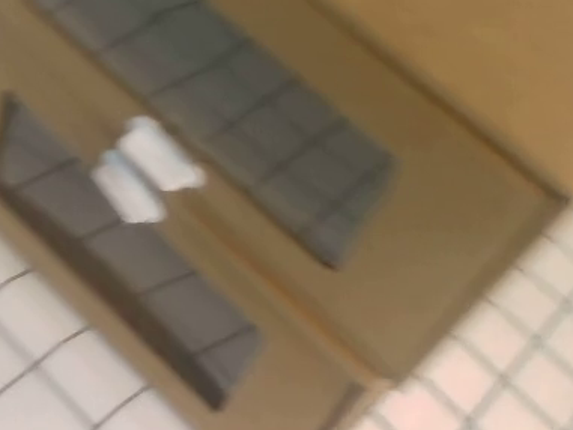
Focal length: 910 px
3D dist point x=494, y=167 to point x=15, y=415: 315mm
Distance (point x=50, y=75, point x=518, y=372): 345mm
more distant of point x=251, y=236 / point x=15, y=415: Point x=15, y=415
farther from camera (point x=367, y=320 vs point x=518, y=372): Point x=518, y=372
est. distance point x=251, y=236 to point x=218, y=366: 102mm
sensor-to-point x=50, y=75 distance: 420mm
range to point x=494, y=167: 283mm
